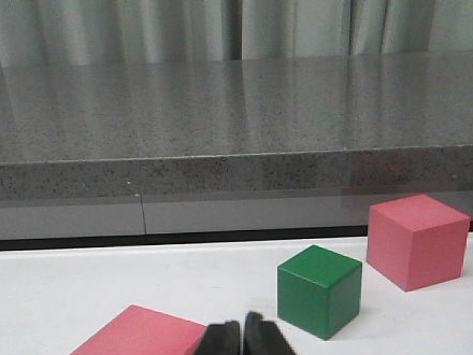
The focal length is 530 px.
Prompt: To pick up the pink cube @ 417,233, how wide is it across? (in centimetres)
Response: About 8.3 cm across.

